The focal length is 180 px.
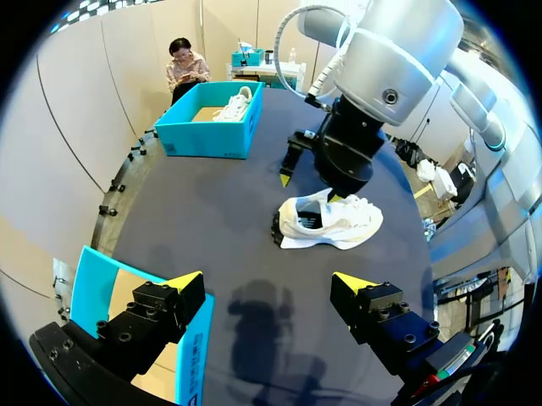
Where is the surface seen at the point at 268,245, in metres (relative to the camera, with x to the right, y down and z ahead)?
(0.000, 0.089, 0.411)

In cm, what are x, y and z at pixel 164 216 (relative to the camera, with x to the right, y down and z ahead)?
(-28.6, 2.6, 43.3)

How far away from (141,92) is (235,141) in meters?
2.12

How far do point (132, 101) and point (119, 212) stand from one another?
1.30 metres

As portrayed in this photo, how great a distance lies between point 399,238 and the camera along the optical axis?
0.43 metres

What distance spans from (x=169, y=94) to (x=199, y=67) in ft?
3.57

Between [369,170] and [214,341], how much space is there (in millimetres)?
412

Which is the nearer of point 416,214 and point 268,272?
point 268,272

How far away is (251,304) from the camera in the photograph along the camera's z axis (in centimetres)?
33.7

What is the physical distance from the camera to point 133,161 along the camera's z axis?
5.349ft

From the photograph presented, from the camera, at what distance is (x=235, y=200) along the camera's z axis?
0.47 m

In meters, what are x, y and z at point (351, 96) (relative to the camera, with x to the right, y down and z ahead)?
(0.080, -0.107, 0.136)

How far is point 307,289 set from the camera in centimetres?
36.0

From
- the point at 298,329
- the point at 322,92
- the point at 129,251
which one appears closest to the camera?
the point at 298,329

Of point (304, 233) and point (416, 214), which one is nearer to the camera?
point (304, 233)

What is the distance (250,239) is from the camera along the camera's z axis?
0.42 meters

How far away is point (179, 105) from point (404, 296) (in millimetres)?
976

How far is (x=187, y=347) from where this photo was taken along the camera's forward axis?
0.19m

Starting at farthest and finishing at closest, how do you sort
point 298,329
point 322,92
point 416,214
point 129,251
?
1. point 322,92
2. point 416,214
3. point 129,251
4. point 298,329

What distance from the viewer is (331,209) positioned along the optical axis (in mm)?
364

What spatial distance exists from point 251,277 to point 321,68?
2328 millimetres

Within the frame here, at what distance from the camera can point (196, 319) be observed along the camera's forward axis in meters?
0.23
